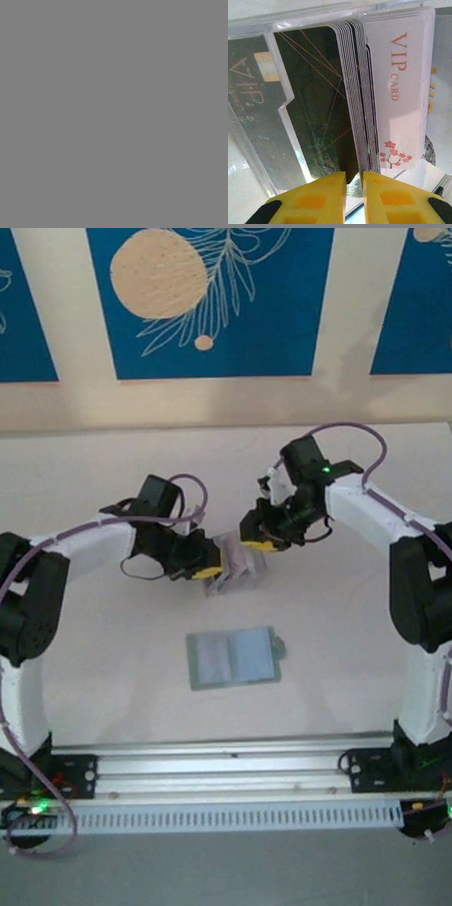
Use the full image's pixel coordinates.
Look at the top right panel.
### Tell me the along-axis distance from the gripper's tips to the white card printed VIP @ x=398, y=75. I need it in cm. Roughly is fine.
1

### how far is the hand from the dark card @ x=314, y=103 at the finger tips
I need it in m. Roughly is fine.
0.05

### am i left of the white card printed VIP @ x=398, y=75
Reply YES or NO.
YES

